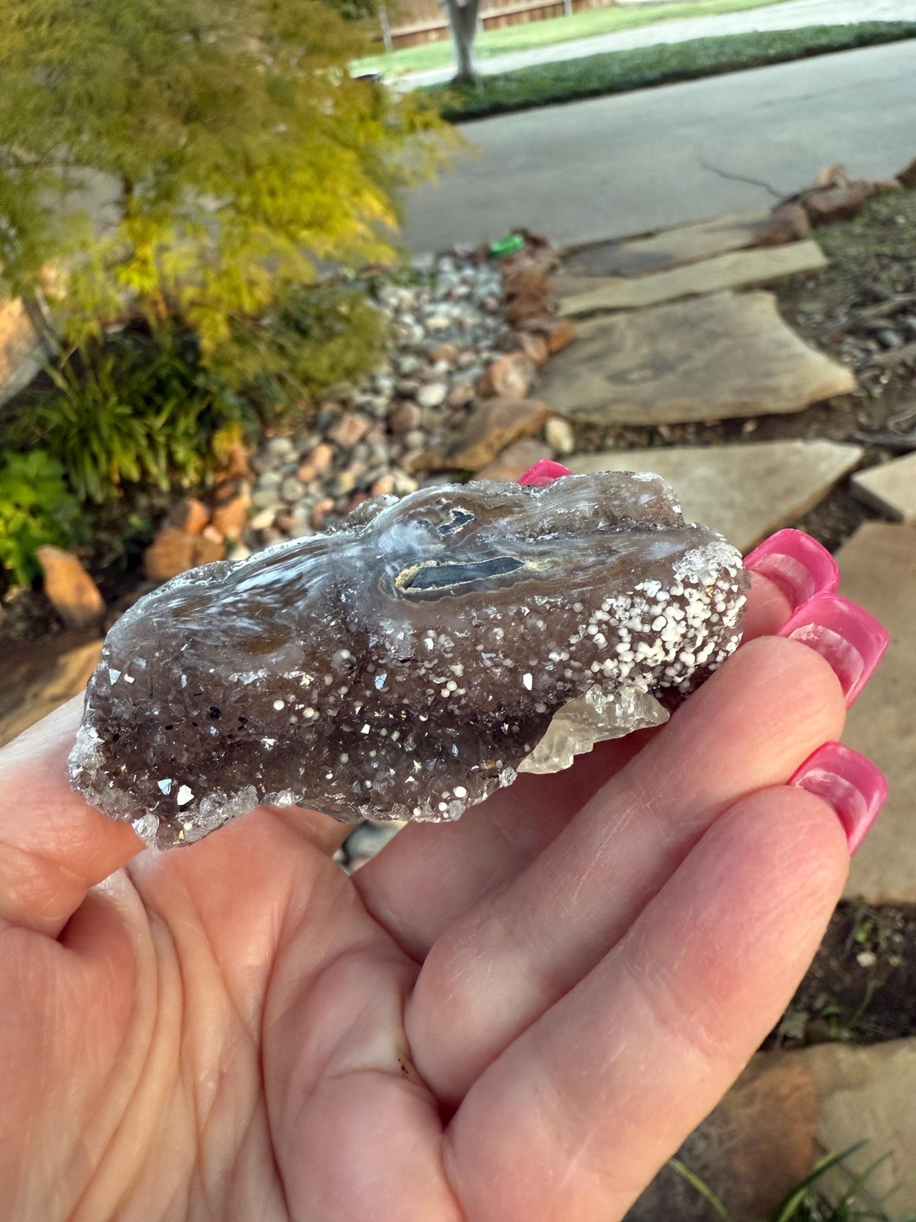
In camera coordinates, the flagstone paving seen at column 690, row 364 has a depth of 2.35m.
